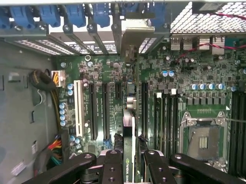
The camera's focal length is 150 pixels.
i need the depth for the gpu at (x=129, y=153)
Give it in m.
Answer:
0.130
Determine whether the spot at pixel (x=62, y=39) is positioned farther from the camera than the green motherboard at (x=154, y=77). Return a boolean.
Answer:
false
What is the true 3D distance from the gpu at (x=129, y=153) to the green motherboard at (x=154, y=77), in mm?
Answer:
139
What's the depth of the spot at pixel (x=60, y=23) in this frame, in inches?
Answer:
4.8
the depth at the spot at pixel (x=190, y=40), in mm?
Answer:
214
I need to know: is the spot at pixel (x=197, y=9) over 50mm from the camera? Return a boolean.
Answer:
true
